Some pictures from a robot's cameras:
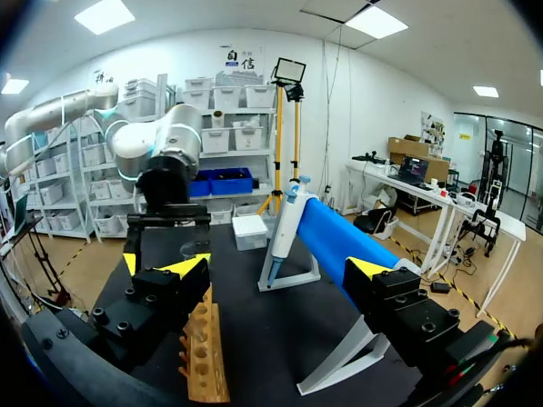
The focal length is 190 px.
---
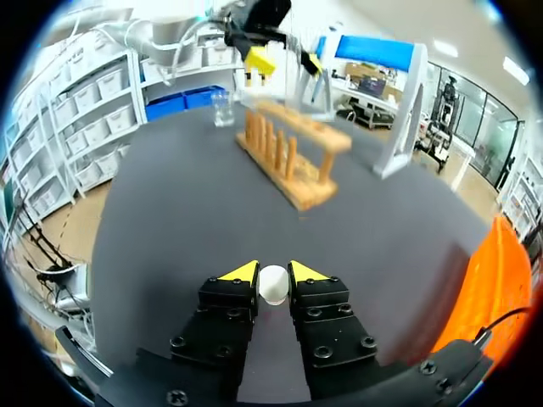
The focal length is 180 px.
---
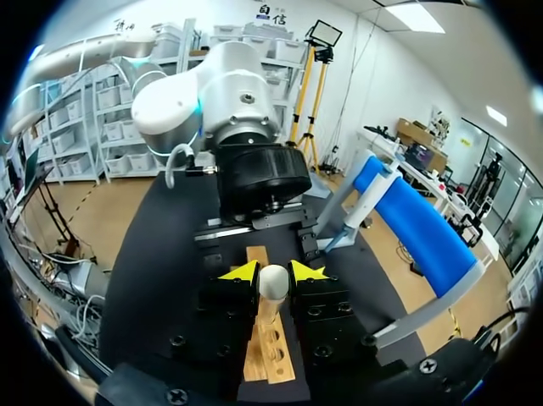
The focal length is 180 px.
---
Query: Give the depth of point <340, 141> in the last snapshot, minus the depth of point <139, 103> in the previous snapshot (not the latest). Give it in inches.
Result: 53.7 in
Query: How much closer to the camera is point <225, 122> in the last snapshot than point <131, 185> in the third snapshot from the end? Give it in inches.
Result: 7.8 in
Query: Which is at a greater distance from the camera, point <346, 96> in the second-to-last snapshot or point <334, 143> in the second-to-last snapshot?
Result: point <346, 96> in the second-to-last snapshot
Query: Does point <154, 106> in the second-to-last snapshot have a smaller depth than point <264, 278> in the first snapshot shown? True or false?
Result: false
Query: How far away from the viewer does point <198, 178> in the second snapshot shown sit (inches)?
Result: 10.7 in
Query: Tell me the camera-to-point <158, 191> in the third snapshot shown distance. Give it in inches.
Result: 20.7 in
